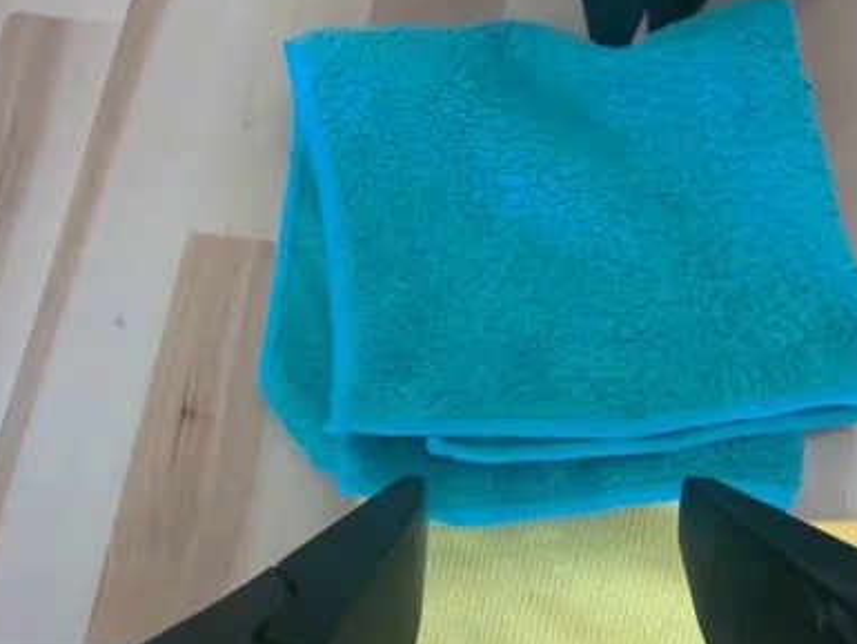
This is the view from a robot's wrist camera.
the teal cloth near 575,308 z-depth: 20 centimeters
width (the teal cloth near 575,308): 17 centimeters
